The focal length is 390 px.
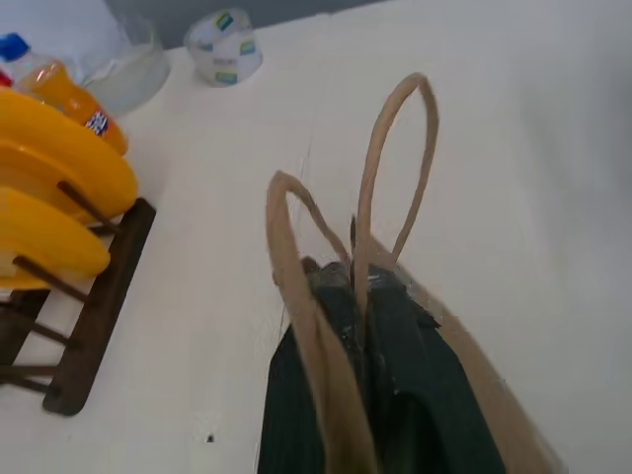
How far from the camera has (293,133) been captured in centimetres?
41.4

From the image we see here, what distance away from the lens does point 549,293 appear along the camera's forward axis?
0.823 feet

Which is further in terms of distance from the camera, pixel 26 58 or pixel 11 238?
pixel 26 58

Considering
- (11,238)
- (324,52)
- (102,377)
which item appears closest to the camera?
(11,238)

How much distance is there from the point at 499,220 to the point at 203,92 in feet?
1.33

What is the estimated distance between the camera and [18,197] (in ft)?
0.76

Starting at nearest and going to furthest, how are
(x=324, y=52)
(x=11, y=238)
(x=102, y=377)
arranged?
(x=11, y=238) < (x=102, y=377) < (x=324, y=52)

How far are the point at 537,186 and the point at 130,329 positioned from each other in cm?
35.4

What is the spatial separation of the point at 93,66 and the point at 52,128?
0.36m

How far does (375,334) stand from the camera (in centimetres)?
6.5

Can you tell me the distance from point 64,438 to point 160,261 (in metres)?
0.16

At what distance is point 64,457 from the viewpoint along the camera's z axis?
28.8cm

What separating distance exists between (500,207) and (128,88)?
0.48 meters

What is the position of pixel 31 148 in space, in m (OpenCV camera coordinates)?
(-0.200, -0.064, 0.270)

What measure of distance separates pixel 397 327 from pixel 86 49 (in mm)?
698

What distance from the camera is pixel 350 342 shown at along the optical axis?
6.4 cm

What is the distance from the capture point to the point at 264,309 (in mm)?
305

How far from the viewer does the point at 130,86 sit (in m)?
0.52

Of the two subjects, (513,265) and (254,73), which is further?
(254,73)

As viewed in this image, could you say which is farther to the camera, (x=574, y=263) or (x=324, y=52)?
(x=324, y=52)

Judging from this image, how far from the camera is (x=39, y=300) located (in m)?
0.36

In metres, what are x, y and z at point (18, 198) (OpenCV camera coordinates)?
(-0.179, -0.024, 0.231)

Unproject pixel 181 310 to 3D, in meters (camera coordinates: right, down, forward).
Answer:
(-0.115, 0.061, 0.332)
